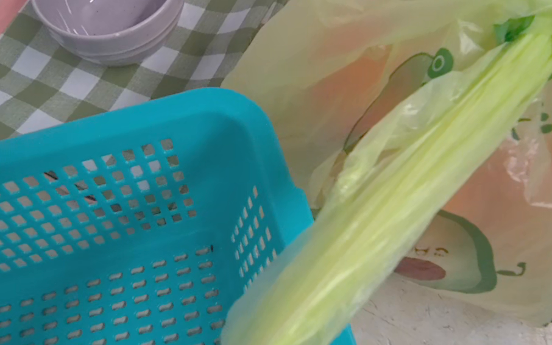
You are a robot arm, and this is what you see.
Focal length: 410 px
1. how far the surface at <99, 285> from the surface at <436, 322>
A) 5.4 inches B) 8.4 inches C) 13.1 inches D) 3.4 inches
B
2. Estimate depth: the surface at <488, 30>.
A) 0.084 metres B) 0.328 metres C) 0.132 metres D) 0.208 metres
C
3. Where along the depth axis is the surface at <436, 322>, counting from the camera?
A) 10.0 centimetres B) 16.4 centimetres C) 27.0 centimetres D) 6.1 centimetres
C
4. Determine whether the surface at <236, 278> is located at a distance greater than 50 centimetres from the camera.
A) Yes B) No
B
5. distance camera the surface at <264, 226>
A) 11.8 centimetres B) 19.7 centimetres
B
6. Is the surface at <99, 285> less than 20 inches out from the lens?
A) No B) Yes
B
